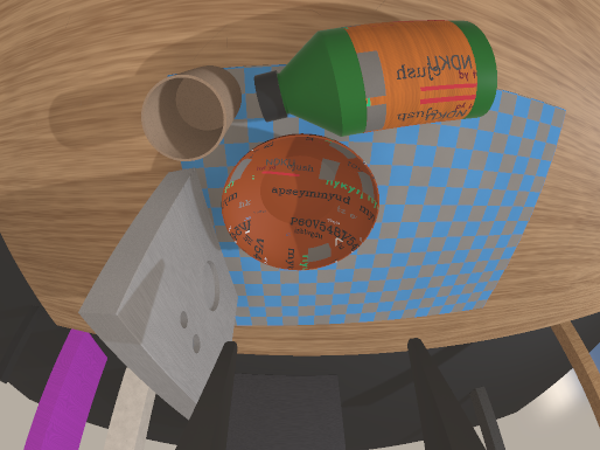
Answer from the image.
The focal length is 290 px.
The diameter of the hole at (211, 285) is 4cm.
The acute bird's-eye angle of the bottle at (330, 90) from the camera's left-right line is 12°.
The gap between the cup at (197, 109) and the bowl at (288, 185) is 2cm.
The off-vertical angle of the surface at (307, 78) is 48°.
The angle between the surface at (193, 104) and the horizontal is 0°.
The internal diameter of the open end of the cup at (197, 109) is 5cm.
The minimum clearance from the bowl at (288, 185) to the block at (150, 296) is 2cm.
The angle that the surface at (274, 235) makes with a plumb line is 51°.
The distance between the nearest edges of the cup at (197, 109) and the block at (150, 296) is 3cm.
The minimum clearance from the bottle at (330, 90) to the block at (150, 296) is 8cm.
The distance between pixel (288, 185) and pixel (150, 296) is 14cm.
